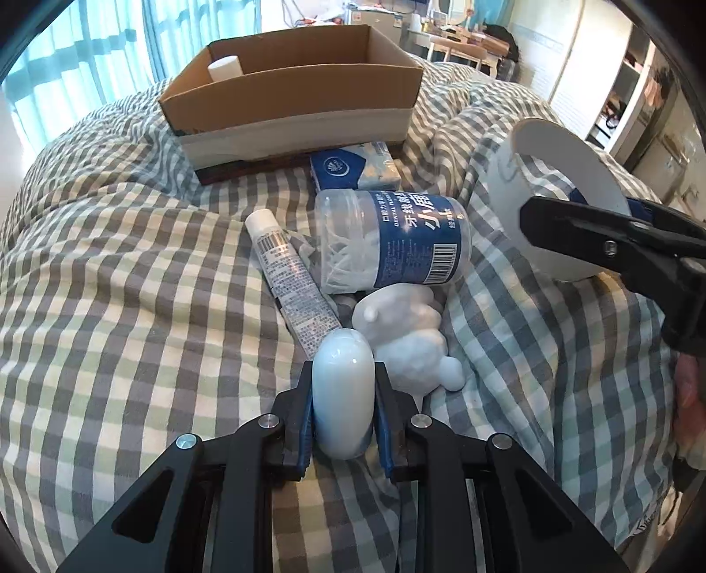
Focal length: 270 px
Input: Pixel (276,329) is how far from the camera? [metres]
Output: 0.143 metres
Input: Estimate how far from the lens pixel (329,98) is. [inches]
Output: 6.7 inches
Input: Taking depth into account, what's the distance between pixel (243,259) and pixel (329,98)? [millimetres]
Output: 144 millimetres
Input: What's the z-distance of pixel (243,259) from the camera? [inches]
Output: 6.5 inches
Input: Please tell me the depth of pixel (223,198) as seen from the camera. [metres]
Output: 0.214 metres
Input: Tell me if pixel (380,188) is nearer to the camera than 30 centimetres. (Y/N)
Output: Y
